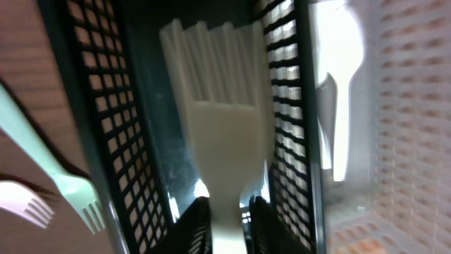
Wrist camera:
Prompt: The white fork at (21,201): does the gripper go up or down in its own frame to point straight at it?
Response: Down.

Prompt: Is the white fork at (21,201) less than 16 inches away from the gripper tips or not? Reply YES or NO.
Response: YES.

